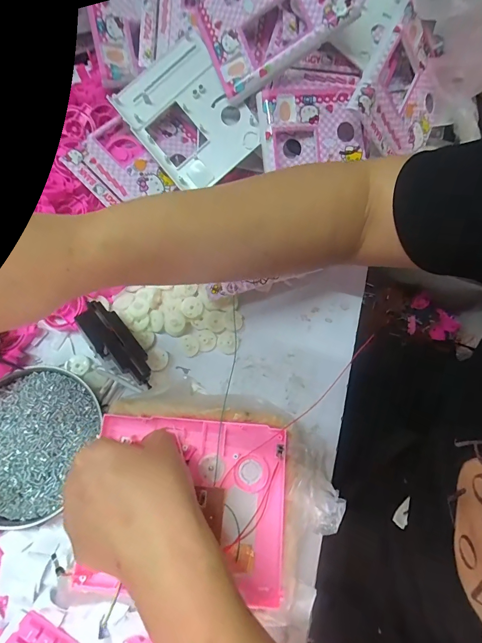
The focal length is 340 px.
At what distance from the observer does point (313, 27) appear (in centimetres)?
32.5

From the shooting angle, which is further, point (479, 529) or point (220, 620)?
point (479, 529)

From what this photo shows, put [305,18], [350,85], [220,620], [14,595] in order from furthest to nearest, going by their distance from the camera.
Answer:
[350,85] > [305,18] > [14,595] > [220,620]

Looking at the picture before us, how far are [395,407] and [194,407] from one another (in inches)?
8.97

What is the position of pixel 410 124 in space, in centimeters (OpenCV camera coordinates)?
(19.1, -22.3, 38.5)

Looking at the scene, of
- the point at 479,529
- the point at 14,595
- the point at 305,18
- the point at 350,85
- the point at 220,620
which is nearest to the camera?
the point at 220,620

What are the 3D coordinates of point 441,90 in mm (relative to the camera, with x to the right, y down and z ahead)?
(232, -267, 394)

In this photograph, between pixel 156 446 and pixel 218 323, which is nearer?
pixel 156 446

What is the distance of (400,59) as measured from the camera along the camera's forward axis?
0.391 metres

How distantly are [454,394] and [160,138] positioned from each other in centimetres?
42.9

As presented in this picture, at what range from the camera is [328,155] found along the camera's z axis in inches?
14.81

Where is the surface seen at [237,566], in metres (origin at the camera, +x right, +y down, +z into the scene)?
(-0.003, 0.200, 0.278)

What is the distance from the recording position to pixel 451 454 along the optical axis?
0.340 meters

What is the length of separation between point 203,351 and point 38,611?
25.7 cm

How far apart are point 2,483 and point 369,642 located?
38.6 cm

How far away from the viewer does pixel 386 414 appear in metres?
0.384

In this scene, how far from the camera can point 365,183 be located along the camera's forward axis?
0.255 meters

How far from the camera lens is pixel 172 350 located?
14.33 inches

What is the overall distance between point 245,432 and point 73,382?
0.577ft

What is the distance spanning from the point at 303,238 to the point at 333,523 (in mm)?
240

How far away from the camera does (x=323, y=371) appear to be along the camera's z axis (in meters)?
0.359

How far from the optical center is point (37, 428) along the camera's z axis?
12.85 inches
